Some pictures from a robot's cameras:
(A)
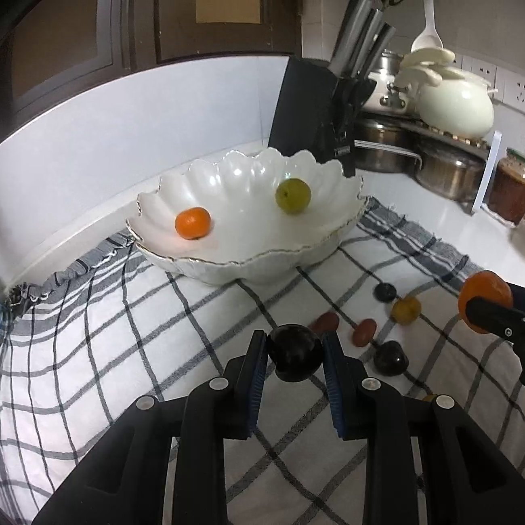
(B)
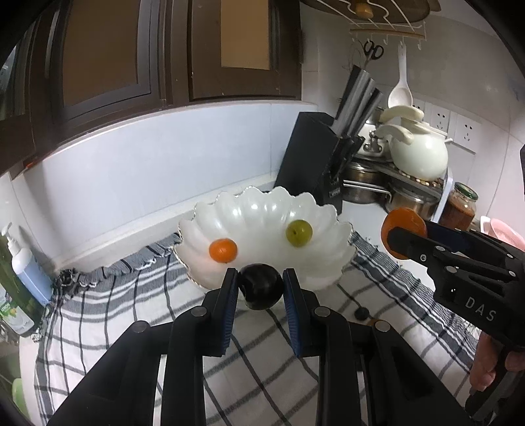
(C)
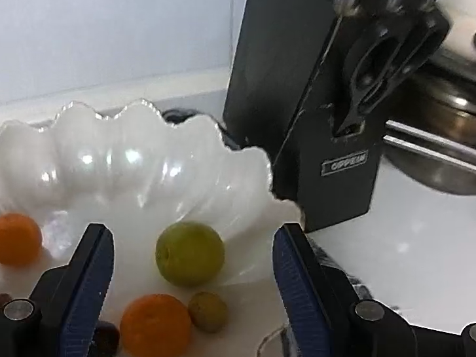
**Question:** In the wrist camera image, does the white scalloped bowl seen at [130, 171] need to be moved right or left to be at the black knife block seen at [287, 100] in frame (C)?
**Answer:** Right

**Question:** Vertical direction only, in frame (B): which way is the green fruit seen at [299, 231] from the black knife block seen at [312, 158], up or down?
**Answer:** Down

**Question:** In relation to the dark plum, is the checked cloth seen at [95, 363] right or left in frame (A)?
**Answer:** Left

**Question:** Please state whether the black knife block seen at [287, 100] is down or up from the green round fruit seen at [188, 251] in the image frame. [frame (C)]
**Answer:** Up

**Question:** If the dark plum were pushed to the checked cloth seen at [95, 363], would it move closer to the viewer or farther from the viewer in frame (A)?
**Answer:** Farther

